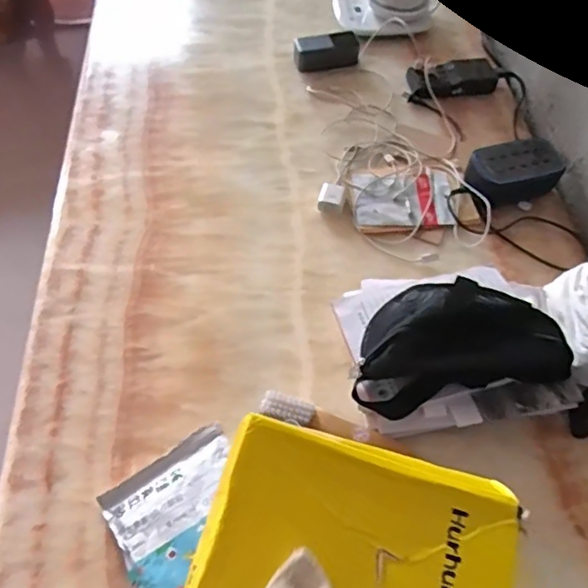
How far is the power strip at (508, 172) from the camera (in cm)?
97.1
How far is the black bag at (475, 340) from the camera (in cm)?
76.6
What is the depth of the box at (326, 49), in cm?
117.9
